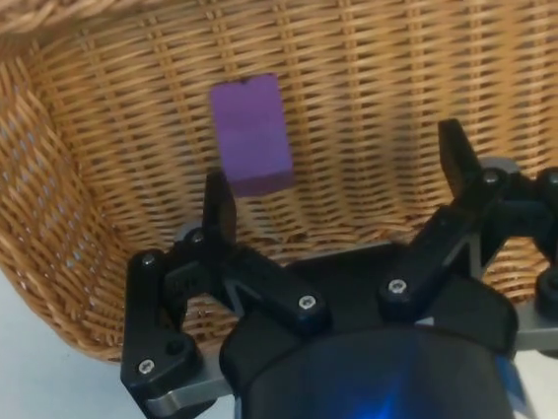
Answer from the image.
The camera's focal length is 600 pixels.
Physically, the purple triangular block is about 5.4 centimeters in length.
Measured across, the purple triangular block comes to 3.1 centimeters.
